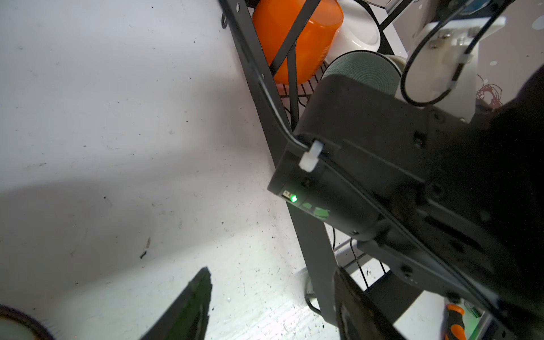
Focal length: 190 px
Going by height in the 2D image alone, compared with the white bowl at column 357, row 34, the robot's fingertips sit lower.
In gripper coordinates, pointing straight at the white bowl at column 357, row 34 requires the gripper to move up.
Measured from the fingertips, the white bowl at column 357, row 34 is 0.339 m away.
